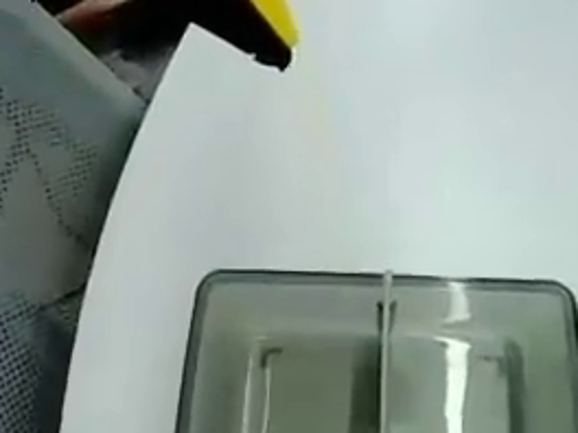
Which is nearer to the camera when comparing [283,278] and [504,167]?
[283,278]

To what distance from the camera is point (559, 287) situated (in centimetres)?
12.2

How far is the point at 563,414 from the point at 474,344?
47 mm

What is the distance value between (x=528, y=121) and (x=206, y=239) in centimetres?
17.3

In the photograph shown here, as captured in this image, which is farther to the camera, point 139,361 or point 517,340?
point 139,361

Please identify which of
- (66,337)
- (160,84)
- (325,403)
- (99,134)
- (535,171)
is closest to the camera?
(325,403)

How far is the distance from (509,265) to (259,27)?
5.66 inches

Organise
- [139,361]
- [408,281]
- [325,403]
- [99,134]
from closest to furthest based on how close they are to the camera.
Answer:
[408,281] < [325,403] < [139,361] < [99,134]

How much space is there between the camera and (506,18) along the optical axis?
275 millimetres

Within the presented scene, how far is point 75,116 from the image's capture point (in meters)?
0.238

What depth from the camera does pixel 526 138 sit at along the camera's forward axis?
212mm

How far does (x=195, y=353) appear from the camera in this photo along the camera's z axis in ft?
0.420

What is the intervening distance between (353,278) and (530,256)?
0.092 metres

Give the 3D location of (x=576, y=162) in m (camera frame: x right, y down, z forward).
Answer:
(0.142, -0.034, 0.201)

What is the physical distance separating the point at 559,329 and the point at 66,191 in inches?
9.44

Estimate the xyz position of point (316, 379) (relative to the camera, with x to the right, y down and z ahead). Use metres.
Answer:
(0.009, 0.059, 0.162)

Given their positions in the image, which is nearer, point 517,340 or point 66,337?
point 517,340

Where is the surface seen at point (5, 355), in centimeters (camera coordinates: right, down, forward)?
(-14.6, 6.0, 19.4)

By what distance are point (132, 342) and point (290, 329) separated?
71 millimetres

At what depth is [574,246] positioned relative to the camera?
0.577ft

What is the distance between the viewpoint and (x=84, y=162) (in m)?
0.243

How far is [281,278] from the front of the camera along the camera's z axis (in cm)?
13.9

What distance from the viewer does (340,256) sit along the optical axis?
19.0 centimetres
